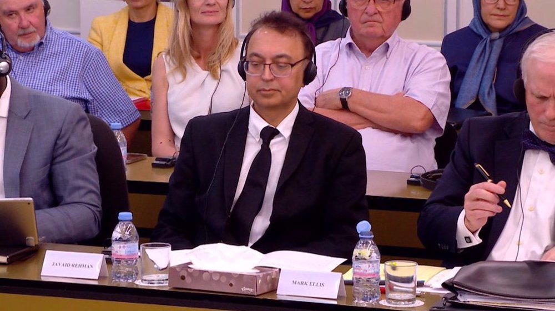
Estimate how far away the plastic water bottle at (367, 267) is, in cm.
833.7
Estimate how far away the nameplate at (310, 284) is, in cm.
828.8
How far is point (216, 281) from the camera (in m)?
8.310
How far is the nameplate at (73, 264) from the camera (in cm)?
845.3
